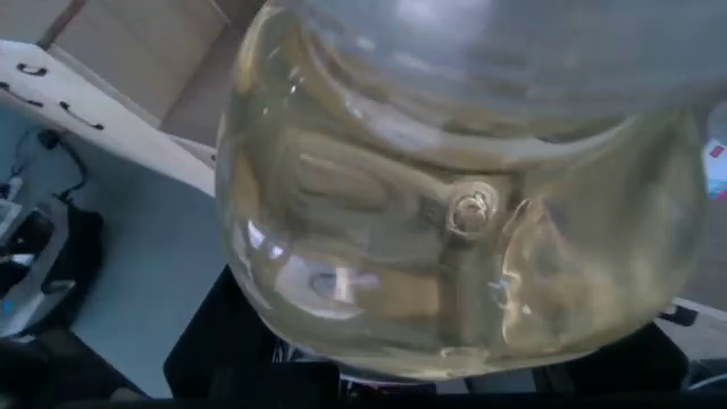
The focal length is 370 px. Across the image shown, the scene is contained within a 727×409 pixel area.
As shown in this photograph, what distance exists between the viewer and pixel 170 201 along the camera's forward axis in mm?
1752

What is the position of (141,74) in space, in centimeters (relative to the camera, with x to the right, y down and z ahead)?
(-46.2, -27.0, 76.9)

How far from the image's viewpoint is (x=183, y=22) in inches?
31.56

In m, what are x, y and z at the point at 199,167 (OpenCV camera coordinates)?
(-0.412, -0.090, 0.934)

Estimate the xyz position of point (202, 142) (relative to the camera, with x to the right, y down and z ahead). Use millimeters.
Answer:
(-344, -131, 796)

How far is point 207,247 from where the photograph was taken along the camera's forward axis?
1.53 metres

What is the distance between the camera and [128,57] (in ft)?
2.43

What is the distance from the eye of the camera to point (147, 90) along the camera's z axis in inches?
31.06

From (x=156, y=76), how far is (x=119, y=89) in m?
0.08

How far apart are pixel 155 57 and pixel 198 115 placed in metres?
0.14

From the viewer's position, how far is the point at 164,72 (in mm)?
804

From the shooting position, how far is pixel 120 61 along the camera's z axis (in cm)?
73.2

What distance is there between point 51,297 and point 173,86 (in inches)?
48.07

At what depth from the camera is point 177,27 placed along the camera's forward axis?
0.80 m

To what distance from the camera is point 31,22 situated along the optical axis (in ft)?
2.15
